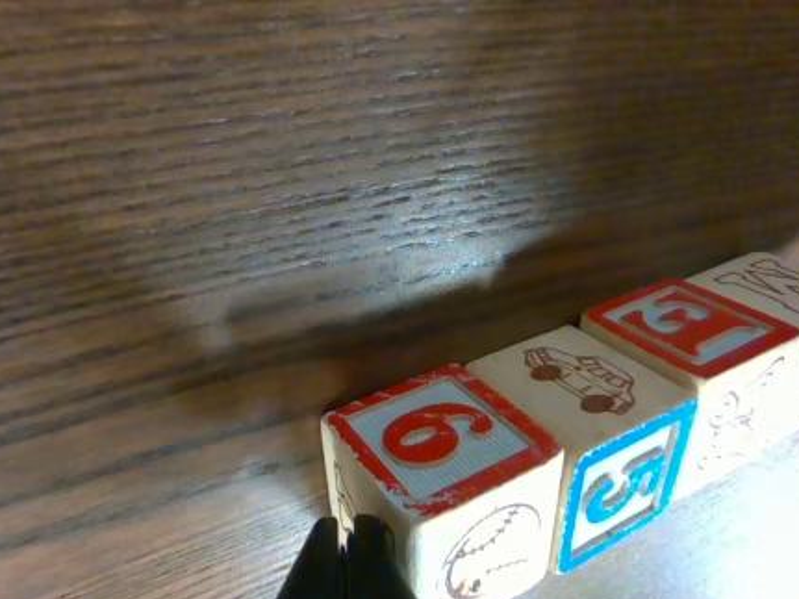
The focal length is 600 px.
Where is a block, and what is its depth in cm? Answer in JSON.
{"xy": [616, 414], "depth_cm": 10.3}
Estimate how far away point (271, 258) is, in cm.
8.9
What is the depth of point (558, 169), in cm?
10.9
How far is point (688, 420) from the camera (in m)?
0.11
